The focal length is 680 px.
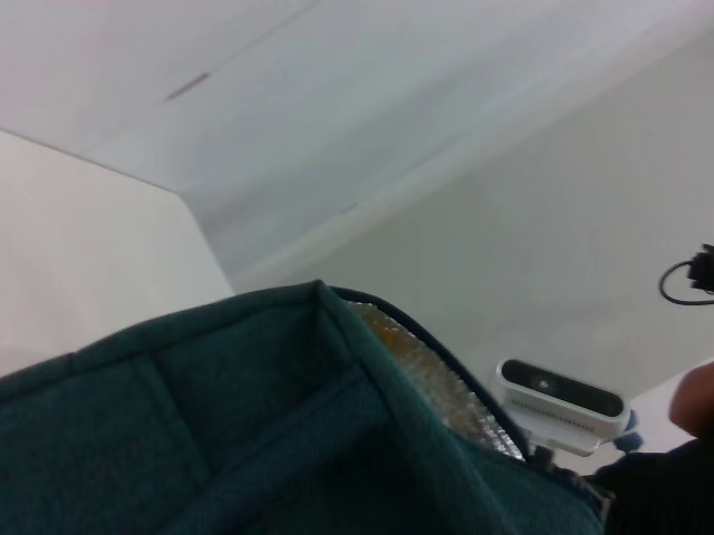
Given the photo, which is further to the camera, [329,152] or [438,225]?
[438,225]

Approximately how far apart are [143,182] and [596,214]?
3.471 ft

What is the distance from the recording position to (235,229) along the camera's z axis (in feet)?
3.484

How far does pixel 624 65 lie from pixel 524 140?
0.818ft

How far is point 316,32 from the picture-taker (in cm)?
61.4

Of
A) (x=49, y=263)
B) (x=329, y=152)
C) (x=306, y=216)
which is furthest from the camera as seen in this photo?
(x=306, y=216)

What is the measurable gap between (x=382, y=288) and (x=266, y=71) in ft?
3.124

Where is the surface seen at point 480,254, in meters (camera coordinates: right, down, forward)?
(0.291, -0.036, 1.520)

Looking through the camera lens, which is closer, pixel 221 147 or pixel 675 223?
pixel 221 147

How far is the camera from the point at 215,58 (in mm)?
573

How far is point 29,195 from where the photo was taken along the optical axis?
0.512 meters

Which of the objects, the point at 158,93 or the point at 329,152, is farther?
the point at 329,152

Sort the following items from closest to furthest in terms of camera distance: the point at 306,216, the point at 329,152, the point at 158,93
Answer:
the point at 158,93 → the point at 329,152 → the point at 306,216

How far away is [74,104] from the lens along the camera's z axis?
53.6 centimetres

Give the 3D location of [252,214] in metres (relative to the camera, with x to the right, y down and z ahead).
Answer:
(-0.148, -0.086, 1.035)

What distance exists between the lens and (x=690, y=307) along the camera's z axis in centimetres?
148.2

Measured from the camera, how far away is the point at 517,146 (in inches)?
58.46

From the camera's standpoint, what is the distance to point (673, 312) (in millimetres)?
1487

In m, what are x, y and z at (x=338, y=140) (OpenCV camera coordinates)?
(-0.015, -0.174, 0.911)

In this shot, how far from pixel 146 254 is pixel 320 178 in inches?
16.60

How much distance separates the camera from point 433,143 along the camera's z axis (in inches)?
45.23

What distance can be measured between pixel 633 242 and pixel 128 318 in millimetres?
1224

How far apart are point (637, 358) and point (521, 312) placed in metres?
0.268
